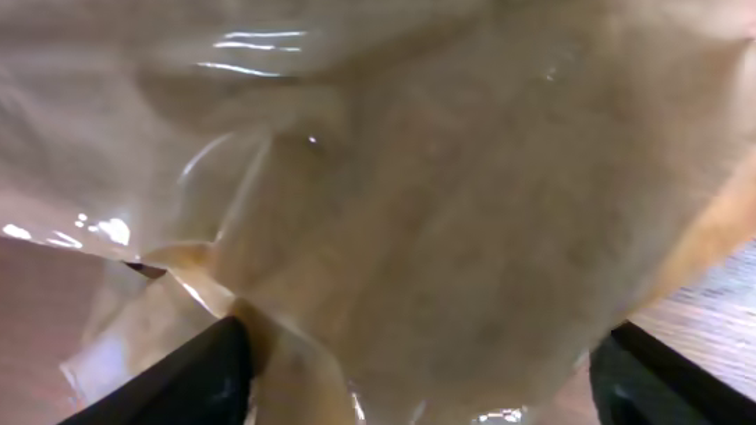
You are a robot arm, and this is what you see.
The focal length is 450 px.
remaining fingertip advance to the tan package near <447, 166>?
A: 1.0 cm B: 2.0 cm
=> A
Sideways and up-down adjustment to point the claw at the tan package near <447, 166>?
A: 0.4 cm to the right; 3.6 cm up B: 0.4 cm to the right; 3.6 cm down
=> A
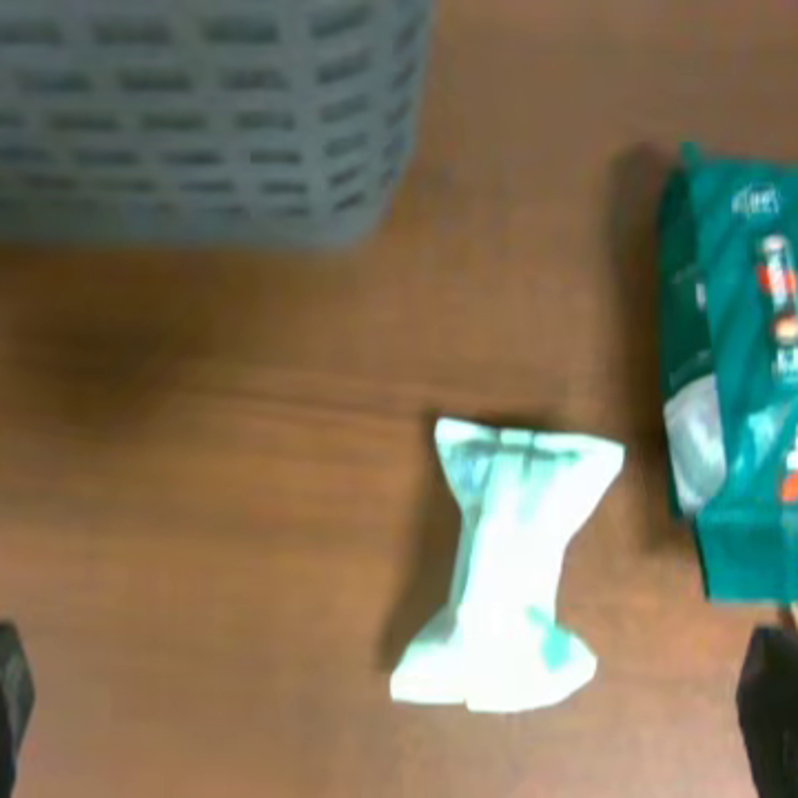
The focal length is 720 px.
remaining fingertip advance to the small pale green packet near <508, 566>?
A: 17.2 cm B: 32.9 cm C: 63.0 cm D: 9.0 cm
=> A
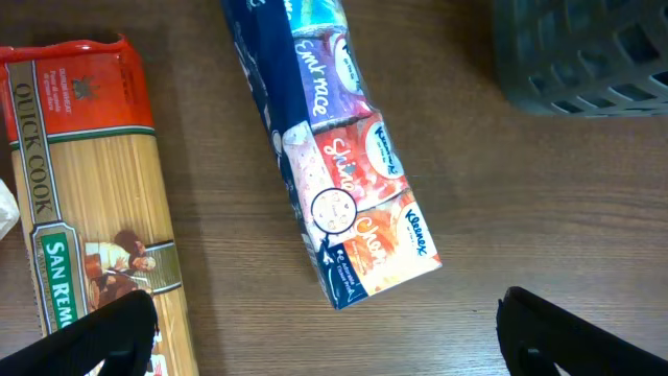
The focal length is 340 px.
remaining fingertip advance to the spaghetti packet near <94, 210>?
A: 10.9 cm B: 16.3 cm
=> A
